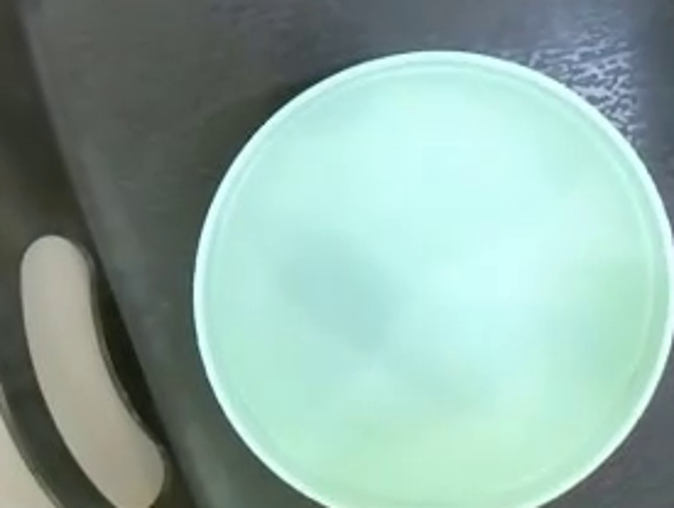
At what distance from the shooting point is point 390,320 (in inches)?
9.63

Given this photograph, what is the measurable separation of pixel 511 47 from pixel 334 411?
0.369 ft

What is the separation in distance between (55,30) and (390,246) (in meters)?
0.117

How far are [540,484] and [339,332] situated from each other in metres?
0.069

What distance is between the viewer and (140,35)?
247 millimetres

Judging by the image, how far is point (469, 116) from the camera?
0.725 ft

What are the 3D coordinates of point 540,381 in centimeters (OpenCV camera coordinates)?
(5.5, 3.5, 23.7)

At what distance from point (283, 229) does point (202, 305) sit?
4.0cm

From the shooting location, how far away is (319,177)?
0.233 metres

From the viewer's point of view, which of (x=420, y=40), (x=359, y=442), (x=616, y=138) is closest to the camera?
(x=616, y=138)

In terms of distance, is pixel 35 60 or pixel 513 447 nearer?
pixel 513 447

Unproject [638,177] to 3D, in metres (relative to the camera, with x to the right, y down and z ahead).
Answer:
(0.071, -0.018, 0.200)

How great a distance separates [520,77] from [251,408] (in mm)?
101

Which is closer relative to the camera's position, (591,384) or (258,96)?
(591,384)

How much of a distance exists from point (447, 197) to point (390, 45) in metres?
0.046

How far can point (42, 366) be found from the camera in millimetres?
237

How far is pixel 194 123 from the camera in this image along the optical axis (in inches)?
9.86

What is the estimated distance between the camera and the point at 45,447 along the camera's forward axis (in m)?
0.233

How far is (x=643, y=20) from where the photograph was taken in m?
0.243

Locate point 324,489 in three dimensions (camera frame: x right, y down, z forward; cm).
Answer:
(-0.3, 5.7, 21.0)

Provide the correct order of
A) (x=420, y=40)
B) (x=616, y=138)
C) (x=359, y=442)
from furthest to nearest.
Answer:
1. (x=420, y=40)
2. (x=359, y=442)
3. (x=616, y=138)

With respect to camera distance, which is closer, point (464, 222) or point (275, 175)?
point (275, 175)

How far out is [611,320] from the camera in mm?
224
